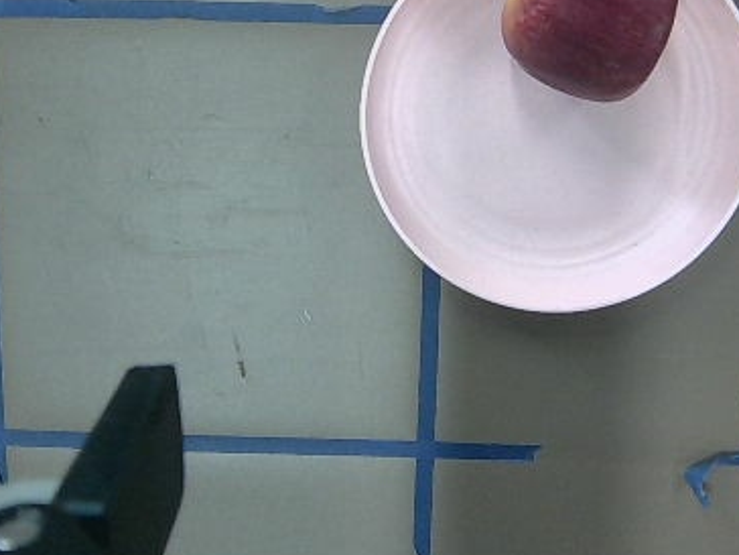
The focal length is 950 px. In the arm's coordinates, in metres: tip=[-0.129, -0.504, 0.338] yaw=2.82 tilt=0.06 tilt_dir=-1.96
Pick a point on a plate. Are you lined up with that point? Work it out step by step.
Plate: pixel (541, 183)
Spot straight below the gripper: (429, 138)
Gap right in the picture ≈ 0.057 m
Gap up in the picture ≈ -0.025 m
Picture right, in the arm's axes = (cos(yaw), sin(yaw)) = (cos(2.82), sin(2.82)) = (-0.949, 0.316)
Picture up, in the arm's axes = (-sin(yaw), cos(yaw)) = (-0.316, -0.949)
Move = gap right × picture right + gap up × picture up = 0.057 × (-0.949, 0.316) + (-0.025) × (-0.316, -0.949) = (-0.046, 0.042) m
New position = tip + move = (-0.129, -0.504) + (-0.046, 0.042) = (-0.175, -0.462) m
Distance to move = √((-0.046)² + 0.042²) = 0.062 m
Lined up (within 0.02 m)? 0.062 ≥ 0.02, so no
